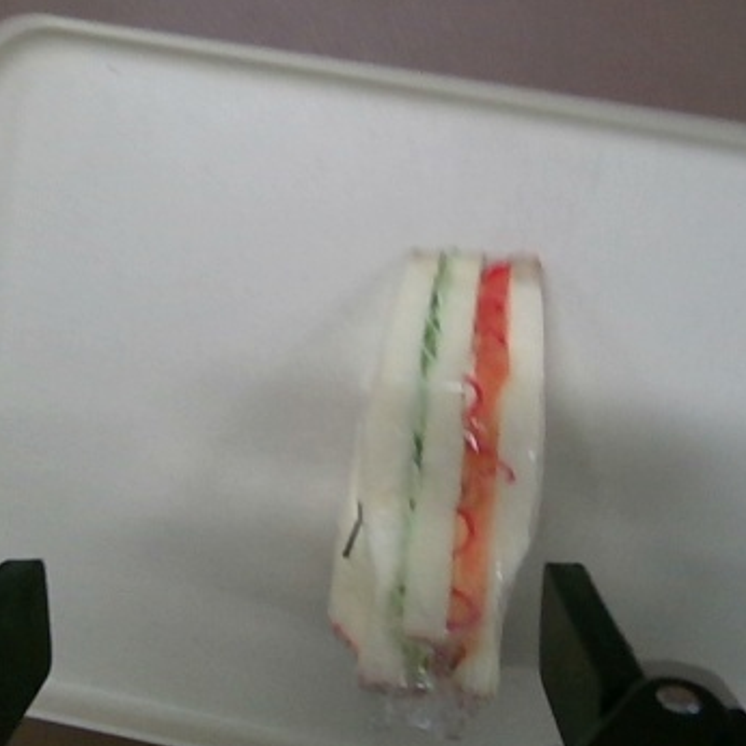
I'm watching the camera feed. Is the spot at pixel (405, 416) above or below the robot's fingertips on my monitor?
above

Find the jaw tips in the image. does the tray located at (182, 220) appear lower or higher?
higher

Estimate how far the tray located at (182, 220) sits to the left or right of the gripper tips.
left: 5 cm

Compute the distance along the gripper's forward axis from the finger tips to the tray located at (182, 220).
roughly 16 cm

